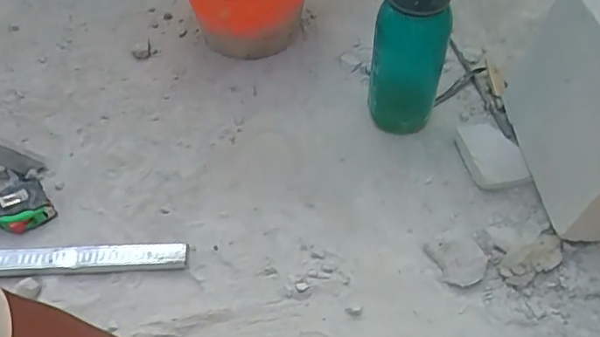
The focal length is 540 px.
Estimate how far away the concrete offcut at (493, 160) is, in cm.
74.6
